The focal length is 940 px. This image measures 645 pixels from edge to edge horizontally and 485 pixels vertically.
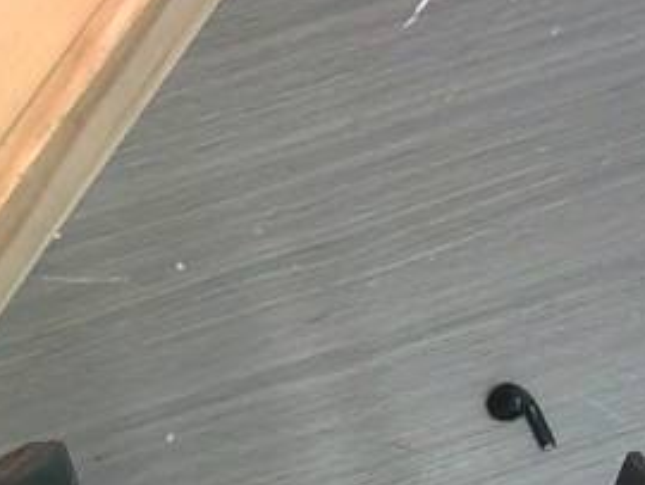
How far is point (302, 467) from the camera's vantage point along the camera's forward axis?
372 millimetres

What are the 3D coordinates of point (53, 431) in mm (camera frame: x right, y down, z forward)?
(-111, 78, 383)

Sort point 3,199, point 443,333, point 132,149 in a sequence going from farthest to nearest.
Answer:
1. point 132,149
2. point 443,333
3. point 3,199

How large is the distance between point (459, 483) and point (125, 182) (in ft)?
0.630

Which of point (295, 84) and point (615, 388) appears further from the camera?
point (295, 84)

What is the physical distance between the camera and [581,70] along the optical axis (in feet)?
1.380

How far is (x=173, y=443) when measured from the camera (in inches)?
14.88

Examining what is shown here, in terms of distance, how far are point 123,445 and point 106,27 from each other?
166 millimetres

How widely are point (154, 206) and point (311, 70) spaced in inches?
3.63

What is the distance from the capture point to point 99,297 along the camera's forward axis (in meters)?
0.399

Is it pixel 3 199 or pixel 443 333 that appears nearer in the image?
pixel 3 199

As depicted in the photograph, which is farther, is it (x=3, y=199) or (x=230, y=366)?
(x=230, y=366)

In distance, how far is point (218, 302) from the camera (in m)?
0.396

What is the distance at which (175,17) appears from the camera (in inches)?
16.31

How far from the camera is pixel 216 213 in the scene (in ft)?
1.340

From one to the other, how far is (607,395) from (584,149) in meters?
0.108

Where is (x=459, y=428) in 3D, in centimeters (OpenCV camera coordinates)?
(5.6, 7.6, 37.3)

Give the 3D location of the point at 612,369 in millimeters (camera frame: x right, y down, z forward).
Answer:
(119, 52, 378)

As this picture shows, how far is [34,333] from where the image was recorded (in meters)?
0.396

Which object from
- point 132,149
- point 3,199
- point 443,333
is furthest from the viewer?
point 132,149

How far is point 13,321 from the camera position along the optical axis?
398 mm

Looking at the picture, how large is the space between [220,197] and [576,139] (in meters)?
0.156
